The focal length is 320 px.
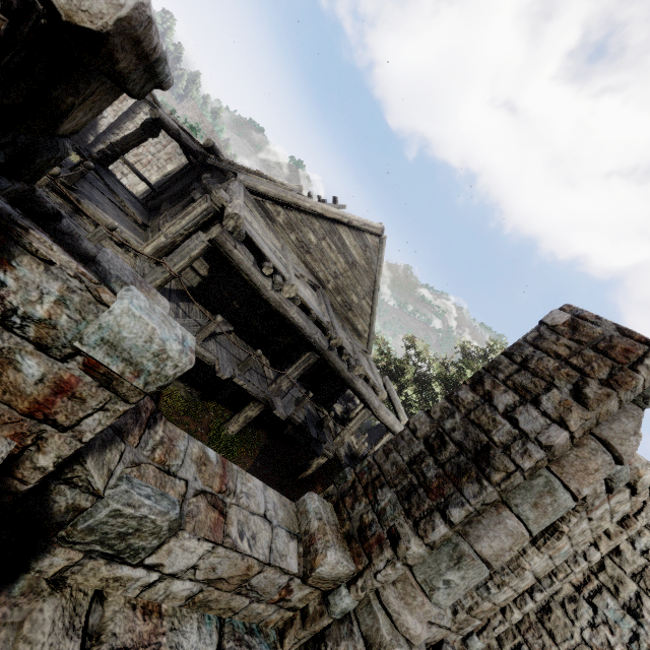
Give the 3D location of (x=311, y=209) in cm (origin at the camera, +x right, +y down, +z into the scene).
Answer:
(-42, -356, 1003)

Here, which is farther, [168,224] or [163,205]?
[163,205]

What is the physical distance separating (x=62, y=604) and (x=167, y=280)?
570cm

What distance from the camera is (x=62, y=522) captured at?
7.21 ft

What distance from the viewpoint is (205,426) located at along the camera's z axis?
968cm

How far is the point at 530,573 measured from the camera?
629 cm

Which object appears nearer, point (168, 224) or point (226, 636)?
point (226, 636)

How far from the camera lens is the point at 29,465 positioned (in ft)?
5.42

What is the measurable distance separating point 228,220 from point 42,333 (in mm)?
6094

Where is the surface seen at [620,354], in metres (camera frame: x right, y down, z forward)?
(3.38, 0.34, 3.72)

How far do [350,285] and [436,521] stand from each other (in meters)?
9.23

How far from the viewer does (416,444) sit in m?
4.35

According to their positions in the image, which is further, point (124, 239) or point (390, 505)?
point (124, 239)

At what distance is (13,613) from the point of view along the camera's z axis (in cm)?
210

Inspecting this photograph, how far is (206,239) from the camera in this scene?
7094 millimetres

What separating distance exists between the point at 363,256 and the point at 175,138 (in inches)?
308

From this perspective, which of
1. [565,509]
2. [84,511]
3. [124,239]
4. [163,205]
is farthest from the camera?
[163,205]

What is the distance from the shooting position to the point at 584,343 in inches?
158

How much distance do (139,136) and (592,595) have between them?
17084mm

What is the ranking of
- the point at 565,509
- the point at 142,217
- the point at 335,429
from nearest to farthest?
1. the point at 565,509
2. the point at 142,217
3. the point at 335,429

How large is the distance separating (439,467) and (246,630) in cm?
276

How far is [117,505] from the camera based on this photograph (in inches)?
88.1

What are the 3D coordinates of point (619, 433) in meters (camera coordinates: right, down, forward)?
(3.22, 1.18, 3.55)
